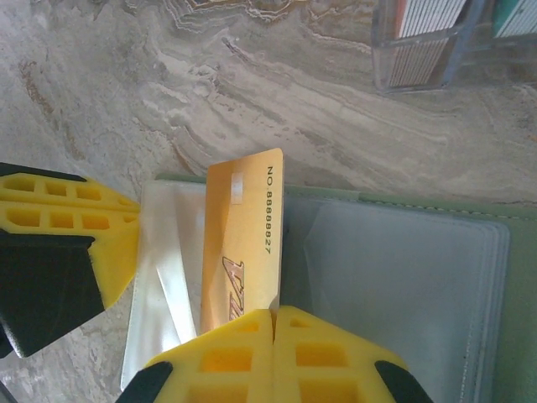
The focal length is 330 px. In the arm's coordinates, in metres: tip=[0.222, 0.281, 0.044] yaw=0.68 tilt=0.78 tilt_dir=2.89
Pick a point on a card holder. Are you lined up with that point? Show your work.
Card holder: pixel (403, 269)
Where the gripper would land, going straight down: (313, 310)
Gap right in the image ≈ 0.031 m
Gap up in the image ≈ 0.015 m
Image right, in the arm's axes = (cos(yaw), sin(yaw)) = (cos(0.68), sin(0.68)) = (0.778, 0.629)
Image up, in the arm's axes = (-sin(yaw), cos(yaw)) = (-0.629, 0.778)
Move = gap right · image right + gap up · image up = 0.031 · (0.778, 0.629) + 0.015 · (-0.629, 0.778) = (0.015, 0.031) m
Target = tip + move = (0.222, 0.281) + (0.015, 0.031) = (0.237, 0.312) m
Distance to move = √(0.015² + 0.031²) = 0.034 m
Lined up (within 0.02 m)? 0.034 ≥ 0.02, so no
